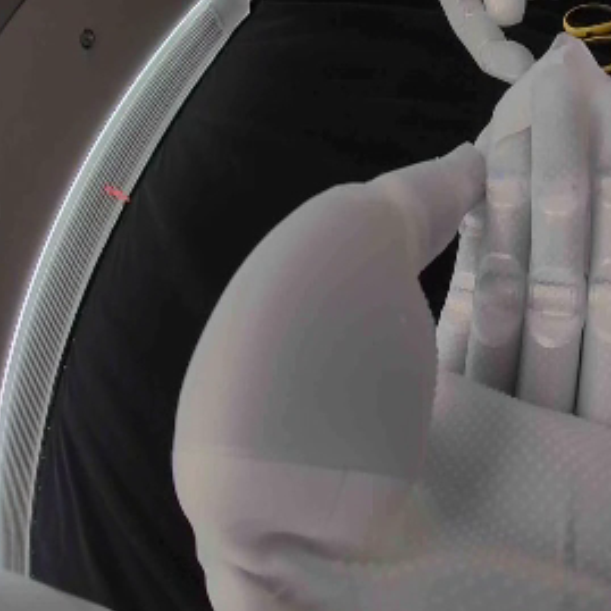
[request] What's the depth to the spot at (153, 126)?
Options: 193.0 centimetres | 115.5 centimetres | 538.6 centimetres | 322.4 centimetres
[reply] 115.5 centimetres
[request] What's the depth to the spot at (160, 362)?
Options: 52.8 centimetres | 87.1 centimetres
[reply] 87.1 centimetres
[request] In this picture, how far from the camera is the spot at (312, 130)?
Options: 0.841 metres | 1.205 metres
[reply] 0.841 metres
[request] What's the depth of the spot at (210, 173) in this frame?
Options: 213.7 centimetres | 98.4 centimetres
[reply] 98.4 centimetres
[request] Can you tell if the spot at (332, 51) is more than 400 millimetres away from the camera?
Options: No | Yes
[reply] Yes
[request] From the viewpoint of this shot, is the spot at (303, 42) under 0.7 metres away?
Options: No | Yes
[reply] No
